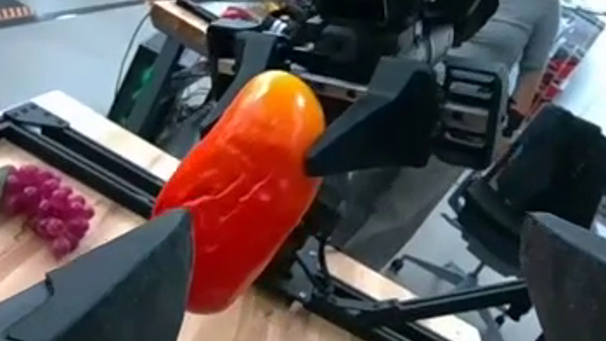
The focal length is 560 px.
**Question:** From the camera's point of view, how much farther is the surface at column 594, row 172 than the surface at column 186, row 269, in metres?
**Answer:** 2.228

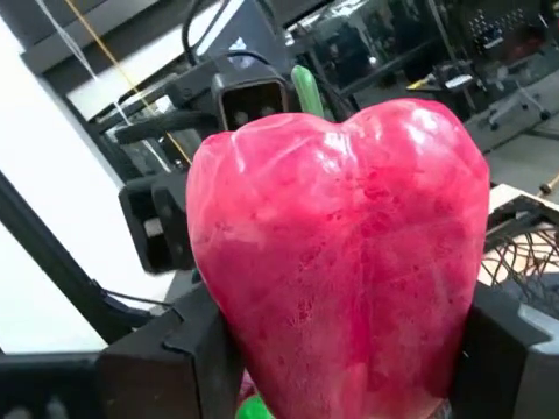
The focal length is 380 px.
**Question:** From the camera's point of view, how much farther is the surface at column 126, row 52 than the surface at column 452, row 296, in metres?
**Answer:** 3.244

